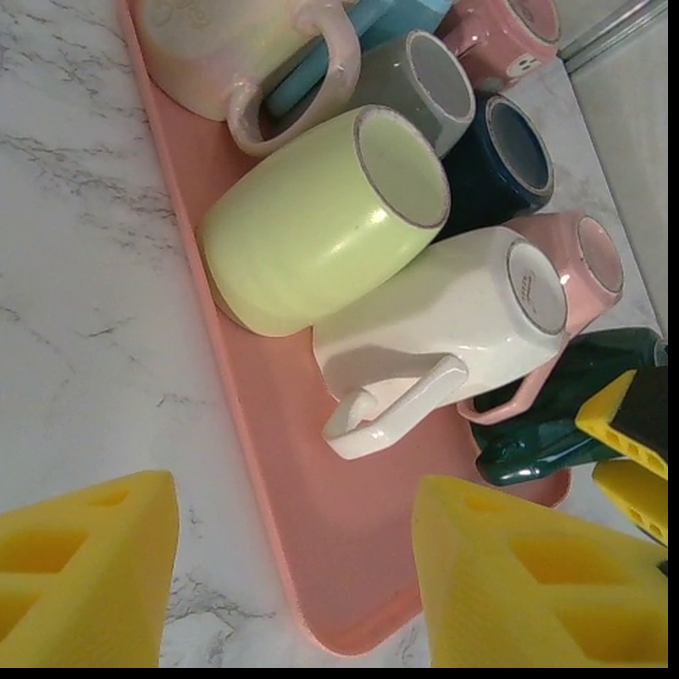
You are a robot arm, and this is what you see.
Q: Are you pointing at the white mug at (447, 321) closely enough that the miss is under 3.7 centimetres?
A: No.
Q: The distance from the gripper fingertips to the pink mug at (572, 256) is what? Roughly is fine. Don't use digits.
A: Twenty-four centimetres.
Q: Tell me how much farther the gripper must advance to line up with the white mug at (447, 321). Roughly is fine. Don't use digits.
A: Fourteen centimetres.
